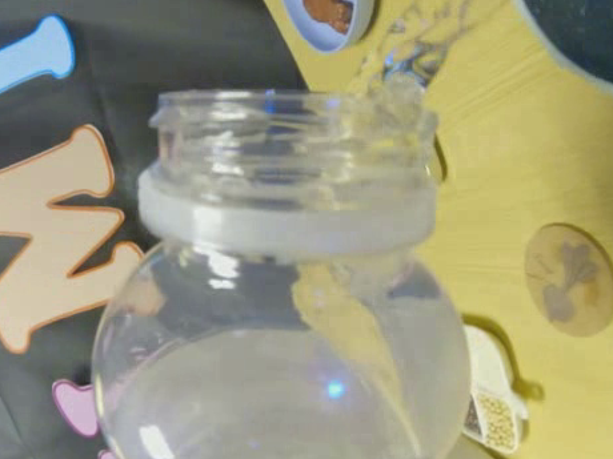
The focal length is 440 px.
The estimated depth of the surface at column 20, row 297 from the camera is 617 mm.
From the camera's viewpoint, the closer of the surface at column 508, row 434 and the surface at column 547, row 144 is the surface at column 547, row 144.
Of the surface at column 344, row 184 and the surface at column 513, row 154, the more remote from the camera is the surface at column 513, row 154.
Checking the surface at column 589, row 246 against the surface at column 325, row 370, the farther from the camera turns out to be the surface at column 589, row 246.
The distance of the surface at column 508, row 434 from the surface at column 325, row 370 is about 420 mm.
